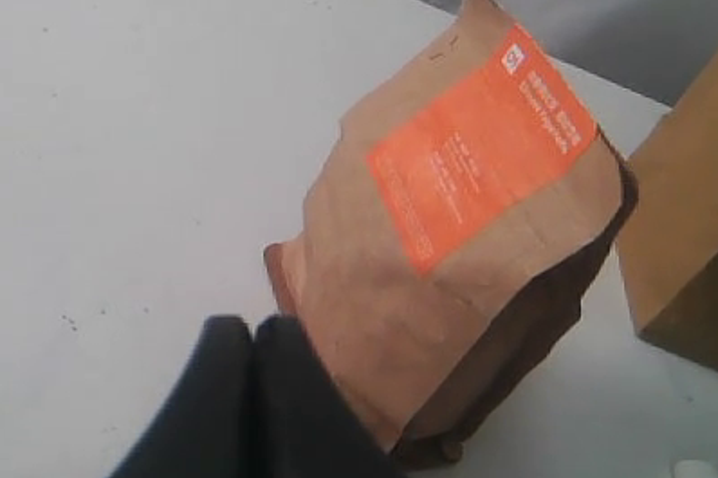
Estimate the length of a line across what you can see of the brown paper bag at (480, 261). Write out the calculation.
True size ≈ 12.4 cm
Opposite edges: (340, 137), (562, 333)
Apparent size = sqrt((562 - 340)^2 + (333 - 137)^2) = 296 px
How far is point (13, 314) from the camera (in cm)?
37.4
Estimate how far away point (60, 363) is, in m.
0.364
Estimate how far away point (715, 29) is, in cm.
80.5
